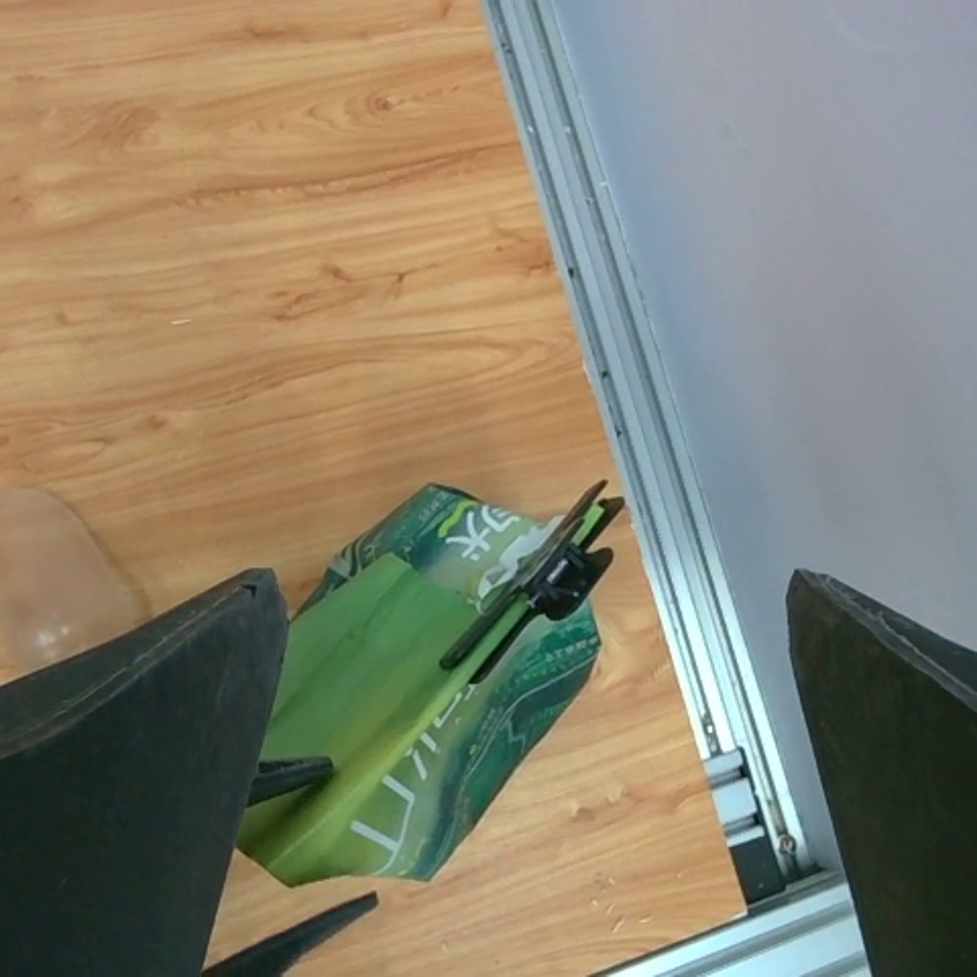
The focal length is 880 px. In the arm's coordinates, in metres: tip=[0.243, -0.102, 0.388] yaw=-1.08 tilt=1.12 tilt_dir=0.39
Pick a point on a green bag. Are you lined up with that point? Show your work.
Green bag: pixel (444, 629)
Spot straight below the gripper: (443, 645)
Gap right in the image ~ 0.001 m
Gap up in the image ~ 0.006 m
Image right, in the arm's axes = (cos(yaw), sin(yaw)) = (cos(-1.08), sin(-1.08)) = (0.471, -0.882)
Image up, in the arm's axes = (-sin(yaw), cos(yaw)) = (0.882, 0.471)
Move = gap right * image right + gap up * image up = 0.001 * (0.471, -0.882) + 0.006 * (0.882, 0.471) = (0.006, 0.002) m
Goal = tip + move = (0.243, -0.102) + (0.006, 0.002) = (0.249, -0.100) m
Distance to move = sqrt(0.006**2 + 0.002**2) = 0.006 m
Lined up (within 0.02 m)? 0.006 < 0.02, so yes
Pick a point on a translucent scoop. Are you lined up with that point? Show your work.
Translucent scoop: pixel (66, 605)
Spot straight below the gripper: (443, 645)
Gap right in the image ~ -0.194 m
Gap up in the image ~ 0.029 m
Image right, in the arm's axes = (cos(yaw), sin(yaw)) = (cos(-1.08), sin(-1.08)) = (0.471, -0.882)
Image up, in the arm's axes = (-sin(yaw), cos(yaw)) = (0.882, 0.471)
Move = gap right * image right + gap up * image up = -0.194 * (0.471, -0.882) + 0.029 * (0.882, 0.471) = (-0.066, 0.185) m
Goal = tip + move = (0.243, -0.102) + (-0.066, 0.185) = (0.177, 0.083) m
Distance to move = sqrt((-0.066)**2 + 0.185**2) = 0.196 m
Lined up (within 0.02 m)? 0.196 >= 0.02, so no
